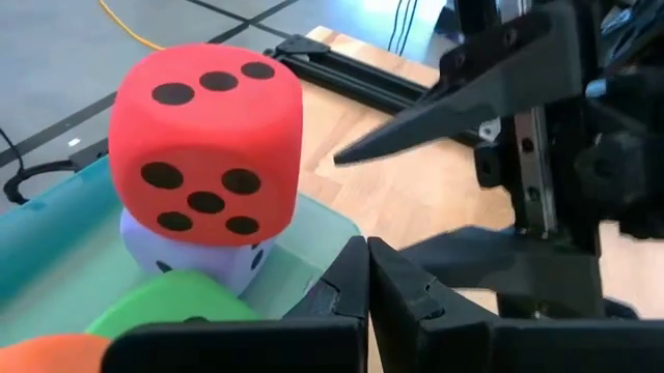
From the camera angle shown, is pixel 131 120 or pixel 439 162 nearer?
pixel 131 120

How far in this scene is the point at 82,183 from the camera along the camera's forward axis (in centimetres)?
23.7

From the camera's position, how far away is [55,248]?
0.716 feet

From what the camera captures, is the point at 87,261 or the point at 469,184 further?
the point at 469,184

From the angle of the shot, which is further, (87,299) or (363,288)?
(87,299)

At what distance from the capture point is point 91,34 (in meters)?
1.70

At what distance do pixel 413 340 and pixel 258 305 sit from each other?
183mm

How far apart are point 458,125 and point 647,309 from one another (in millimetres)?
309

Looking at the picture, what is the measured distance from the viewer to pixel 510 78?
0.333 feet

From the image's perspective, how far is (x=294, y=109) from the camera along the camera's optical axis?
0.421ft

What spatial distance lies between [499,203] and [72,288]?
354mm

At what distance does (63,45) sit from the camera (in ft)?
5.27

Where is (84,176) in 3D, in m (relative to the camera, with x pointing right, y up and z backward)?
(-0.180, 0.010, -0.239)

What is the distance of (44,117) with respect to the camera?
131.7cm

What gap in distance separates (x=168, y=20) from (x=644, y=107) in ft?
7.66

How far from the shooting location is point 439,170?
1.130 ft

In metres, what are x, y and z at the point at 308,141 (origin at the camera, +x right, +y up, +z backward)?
(-0.026, 0.049, -0.337)

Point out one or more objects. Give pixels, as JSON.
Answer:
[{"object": "light purple die", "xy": [192, 255]}]
